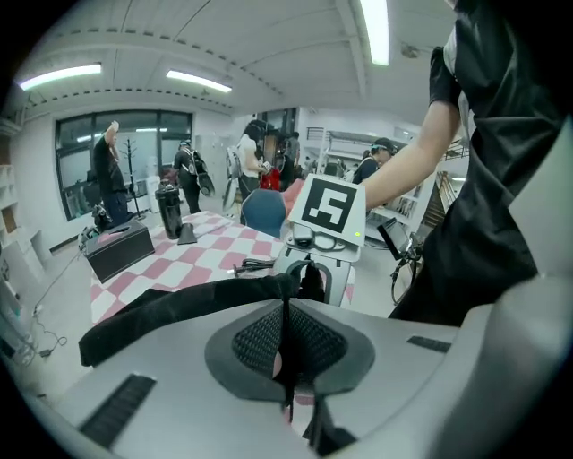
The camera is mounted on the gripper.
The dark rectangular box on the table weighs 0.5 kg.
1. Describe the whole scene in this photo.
A wide-angle view from a gripper looks across a table with a checked cloth in a bright white room. Several people are standing around the room, and one in dark clothes is close by on the right with an arm stretched out. There are large dark windows at the back left and shelves along the back wall.
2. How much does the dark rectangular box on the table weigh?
0.5 kg
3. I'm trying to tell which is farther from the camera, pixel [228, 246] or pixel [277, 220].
Between pixel [228, 246] and pixel [277, 220], the more distant from the lens is pixel [277, 220].
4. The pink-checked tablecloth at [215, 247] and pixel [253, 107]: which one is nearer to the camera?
Between pixel [253, 107] and the pink-checked tablecloth at [215, 247], the nearer to the camera turns out to be the pink-checked tablecloth at [215, 247].
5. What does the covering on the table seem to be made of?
It seems to be made of cloth or thin plastic sheeting.
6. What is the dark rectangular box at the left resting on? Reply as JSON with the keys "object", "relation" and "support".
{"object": "dark rectangular box", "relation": "on", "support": "table with a checked cloth"}
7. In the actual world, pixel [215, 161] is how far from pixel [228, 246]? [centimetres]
A straight line from pixel [215, 161] to pixel [228, 246] would be 374 cm long.
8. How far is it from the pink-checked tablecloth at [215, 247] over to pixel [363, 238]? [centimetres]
distance from the pink-checked tablecloth at [215, 247] to pixel [363, 238] is roughly 44 cm
